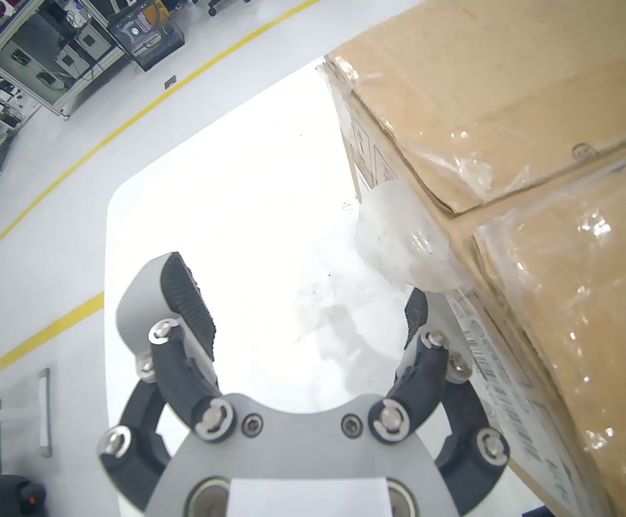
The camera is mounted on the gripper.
[INFO] measured depth of pixel (418,48) (centimeters): 10.8
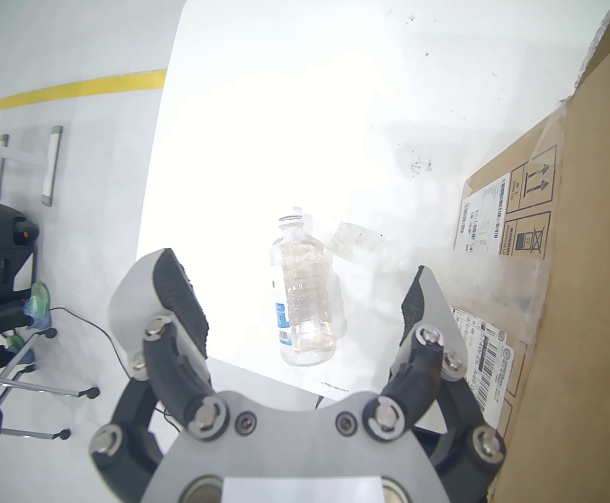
[INFO] measured depth of pixel (286,300) (centimeters): 25.8
